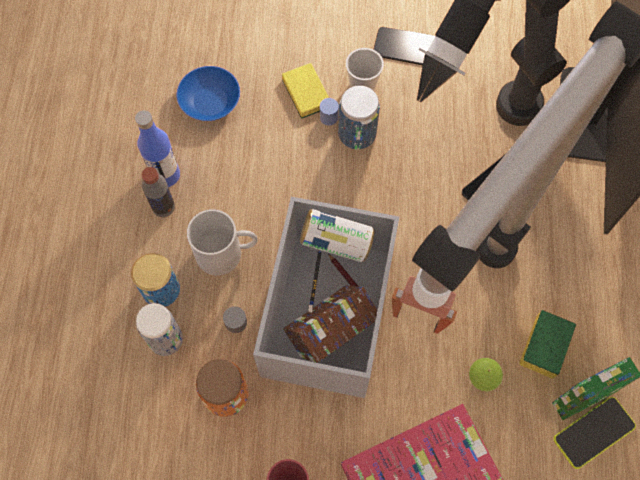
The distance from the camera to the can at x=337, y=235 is 146cm.
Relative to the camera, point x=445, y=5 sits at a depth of 187cm.
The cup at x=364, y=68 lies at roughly 178cm from the camera.
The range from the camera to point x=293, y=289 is 162cm.
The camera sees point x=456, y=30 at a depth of 141cm.
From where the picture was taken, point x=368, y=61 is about 176cm away.
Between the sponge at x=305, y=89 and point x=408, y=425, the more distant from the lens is the sponge at x=305, y=89.
